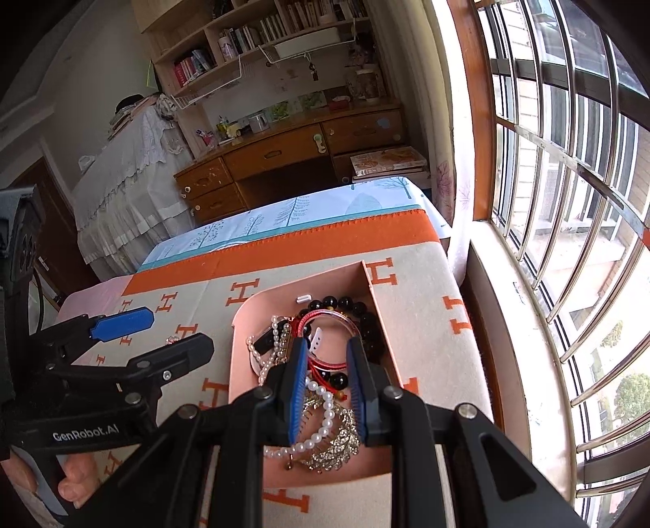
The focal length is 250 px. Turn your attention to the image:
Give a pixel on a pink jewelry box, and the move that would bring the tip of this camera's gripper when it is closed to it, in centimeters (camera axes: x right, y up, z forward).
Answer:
[260, 300], offset (-6.6, 1.6, 11.2)

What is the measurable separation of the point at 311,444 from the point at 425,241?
256 millimetres

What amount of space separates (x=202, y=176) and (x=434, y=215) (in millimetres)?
1123

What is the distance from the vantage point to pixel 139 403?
0.06 metres

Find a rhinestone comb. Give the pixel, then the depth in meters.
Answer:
(336,442), 0.149 meters

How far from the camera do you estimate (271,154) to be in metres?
1.00

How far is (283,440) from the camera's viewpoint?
0.06 metres

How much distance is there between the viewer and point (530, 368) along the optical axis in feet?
1.36

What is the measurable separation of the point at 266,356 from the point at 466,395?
0.18 meters

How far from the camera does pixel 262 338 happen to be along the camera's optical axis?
0.753 ft

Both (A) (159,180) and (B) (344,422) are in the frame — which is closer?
(B) (344,422)

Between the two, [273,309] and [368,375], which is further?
[273,309]

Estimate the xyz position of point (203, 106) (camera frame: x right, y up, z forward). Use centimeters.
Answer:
(-82.7, 117.3, 122.1)

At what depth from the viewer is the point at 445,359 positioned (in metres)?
0.19

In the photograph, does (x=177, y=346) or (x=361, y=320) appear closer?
(x=177, y=346)

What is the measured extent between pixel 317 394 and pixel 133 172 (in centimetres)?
164.1

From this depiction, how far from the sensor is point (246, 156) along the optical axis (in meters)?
1.01

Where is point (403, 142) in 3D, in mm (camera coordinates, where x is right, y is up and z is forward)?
(325, 579, 895)

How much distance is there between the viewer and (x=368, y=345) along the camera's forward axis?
0.674 feet
